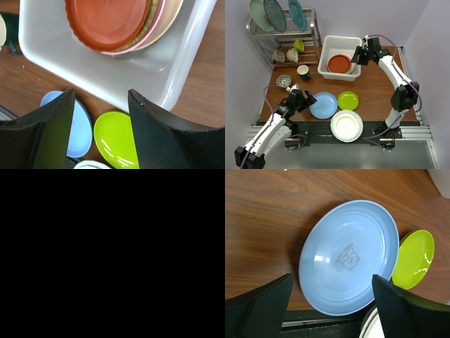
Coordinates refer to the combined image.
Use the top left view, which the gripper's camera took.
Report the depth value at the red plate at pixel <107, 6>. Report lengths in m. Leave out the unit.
0.290

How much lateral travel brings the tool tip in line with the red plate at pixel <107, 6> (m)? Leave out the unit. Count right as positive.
0.010

